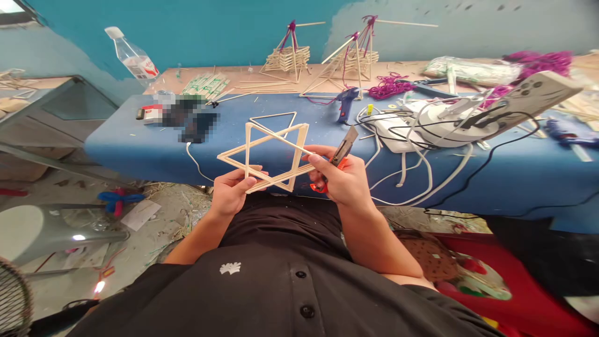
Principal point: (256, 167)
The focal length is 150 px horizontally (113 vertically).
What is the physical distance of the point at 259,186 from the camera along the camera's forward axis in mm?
257

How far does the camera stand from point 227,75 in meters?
0.62

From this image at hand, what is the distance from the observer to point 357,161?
0.22m

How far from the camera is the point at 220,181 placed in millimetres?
281

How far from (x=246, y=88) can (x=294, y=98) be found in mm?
192

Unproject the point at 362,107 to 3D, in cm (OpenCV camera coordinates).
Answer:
(32.7, -24.7, 46.4)

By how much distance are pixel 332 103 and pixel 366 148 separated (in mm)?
234

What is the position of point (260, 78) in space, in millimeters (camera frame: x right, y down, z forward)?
(19, -472, 594)

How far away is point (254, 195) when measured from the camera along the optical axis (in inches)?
24.22

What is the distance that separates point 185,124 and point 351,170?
45.7 cm

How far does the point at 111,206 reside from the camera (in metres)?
1.21

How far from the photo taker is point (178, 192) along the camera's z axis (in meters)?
1.27

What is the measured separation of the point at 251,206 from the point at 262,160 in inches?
9.30

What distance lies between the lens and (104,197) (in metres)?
1.16

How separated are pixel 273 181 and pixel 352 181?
115mm

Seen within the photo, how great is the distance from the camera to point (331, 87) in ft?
1.79

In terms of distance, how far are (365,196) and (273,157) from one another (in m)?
0.23

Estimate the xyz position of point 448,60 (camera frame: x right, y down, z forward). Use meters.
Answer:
(0.648, -0.482, 0.514)
